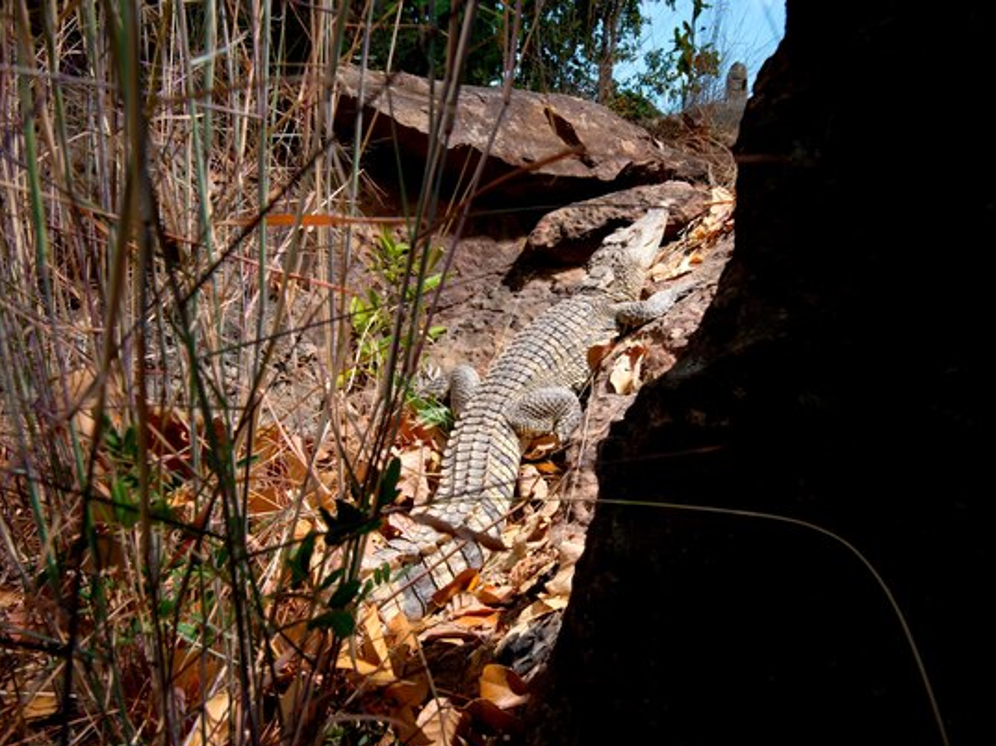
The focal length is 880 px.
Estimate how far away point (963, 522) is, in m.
0.876
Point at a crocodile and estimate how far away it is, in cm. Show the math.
Pixel: (523, 412)
Endpoints: (401, 602), (661, 208)
Size in the image = sqrt((661 - 401)^2 + (602 - 208)^2) = 472 px
Actual size ≈ 133.0 cm
Distance from the camera = focal length * actual size / size in the image = 880 * 133.0 / 472 = 248.0 cm
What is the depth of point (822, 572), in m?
0.925
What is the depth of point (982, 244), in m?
0.866
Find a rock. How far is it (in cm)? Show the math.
Pixel: (523, 138)
Endpoints: (342, 101), (702, 175)
Size in the image = sqrt((702 - 342)^2 + (175 - 101)^2) = 368 px
Actual size ≈ 141.0 cm
Distance from the camera = focal length * actual size / size in the image = 880 * 141.0 / 368 = 337.2 cm
